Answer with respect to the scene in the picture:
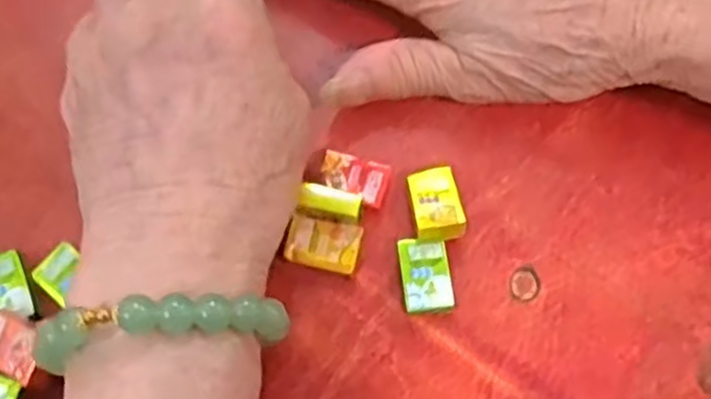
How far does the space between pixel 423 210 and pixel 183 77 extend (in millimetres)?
93

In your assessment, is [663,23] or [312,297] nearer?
[663,23]

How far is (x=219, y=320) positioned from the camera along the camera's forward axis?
189mm

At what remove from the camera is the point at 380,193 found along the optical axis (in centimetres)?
26.2

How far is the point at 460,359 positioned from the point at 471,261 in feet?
0.114

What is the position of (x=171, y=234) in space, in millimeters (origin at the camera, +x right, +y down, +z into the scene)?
(-50, 10, 200)

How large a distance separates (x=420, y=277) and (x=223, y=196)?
0.260 feet

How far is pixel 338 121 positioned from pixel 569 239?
9.5 centimetres

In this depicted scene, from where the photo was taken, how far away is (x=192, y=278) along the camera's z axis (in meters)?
0.196

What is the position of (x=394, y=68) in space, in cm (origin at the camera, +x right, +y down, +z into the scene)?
(1.4, -4.7, 26.4)

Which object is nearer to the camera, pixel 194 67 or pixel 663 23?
pixel 194 67

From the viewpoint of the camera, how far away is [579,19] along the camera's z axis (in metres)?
0.243

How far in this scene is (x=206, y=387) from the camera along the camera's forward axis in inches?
7.28

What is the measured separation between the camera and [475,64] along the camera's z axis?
25.6 cm

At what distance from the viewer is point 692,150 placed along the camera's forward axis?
10.73 inches

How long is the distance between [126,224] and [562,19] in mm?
153

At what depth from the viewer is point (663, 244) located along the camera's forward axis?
26.2 cm

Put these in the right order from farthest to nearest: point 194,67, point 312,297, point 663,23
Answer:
point 312,297
point 663,23
point 194,67

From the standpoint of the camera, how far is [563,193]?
0.269 metres

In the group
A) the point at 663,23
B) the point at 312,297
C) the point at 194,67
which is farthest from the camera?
the point at 312,297

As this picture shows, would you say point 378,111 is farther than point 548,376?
Yes

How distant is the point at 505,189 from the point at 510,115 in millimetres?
30

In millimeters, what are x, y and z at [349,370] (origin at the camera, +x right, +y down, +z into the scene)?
(-2, 58, 251)
